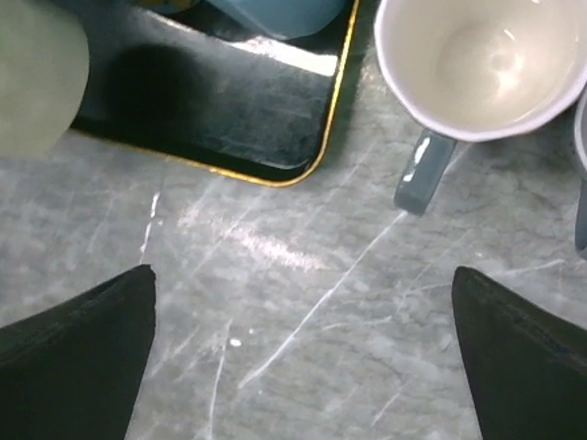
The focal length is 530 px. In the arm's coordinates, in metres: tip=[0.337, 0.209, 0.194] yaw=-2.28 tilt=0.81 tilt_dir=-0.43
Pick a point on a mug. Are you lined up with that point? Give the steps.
Mug: at (494, 14)
Going straight down, the gripper lands at: (397, 216)
Offset right in the picture ≈ 0.051 m
Offset up in the picture ≈ 0.107 m
Picture right, in the arm's axes = (cos(yaw), sin(yaw)) = (cos(-2.28), sin(-2.28)) = (-0.651, -0.759)
Picture up, in the arm's axes = (-sin(yaw), cos(yaw)) = (0.759, -0.651)
Move = offset right * picture right + offset up * picture up = 0.051 * (-0.651, -0.759) + 0.107 * (0.759, -0.651) = (0.048, -0.108) m
Target = tip + move = (0.337, 0.209) + (0.048, -0.108) = (0.385, 0.101) m
Length of the move = sqrt(0.048^2 + (-0.108)^2) = 0.118 m
Lined up (within 0.02 m)? 0.118 >= 0.02, so no
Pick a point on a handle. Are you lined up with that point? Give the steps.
Handle: at (432, 151)
Going straight down, the gripper lands at: (397, 216)
Offset right in the picture ≈ 0.028 m
Offset up in the picture ≈ 0.038 m
Picture right, in the arm's axes = (cos(yaw), sin(yaw)) = (cos(-2.28), sin(-2.28)) = (-0.651, -0.759)
Picture up, in the arm's axes = (-sin(yaw), cos(yaw)) = (0.759, -0.651)
Move = offset right * picture right + offset up * picture up = 0.028 * (-0.651, -0.759) + 0.038 * (0.759, -0.651) = (0.011, -0.046) m
Target = tip + move = (0.337, 0.209) + (0.011, -0.046) = (0.348, 0.163) m
Length of the move = sqrt(0.011^2 + (-0.046)^2) = 0.047 m
Lined up (within 0.02 m)? 0.047 >= 0.02, so no
